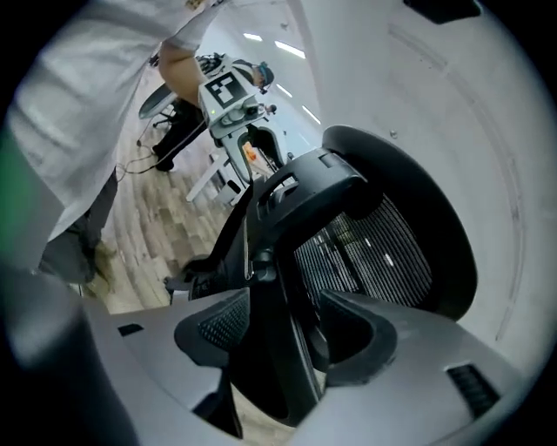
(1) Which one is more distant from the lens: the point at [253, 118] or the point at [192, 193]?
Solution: The point at [192, 193].
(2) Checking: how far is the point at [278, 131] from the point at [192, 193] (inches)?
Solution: 69.3 in.
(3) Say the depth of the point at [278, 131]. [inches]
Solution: 9.3 in.
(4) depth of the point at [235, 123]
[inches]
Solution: 8.7 in.
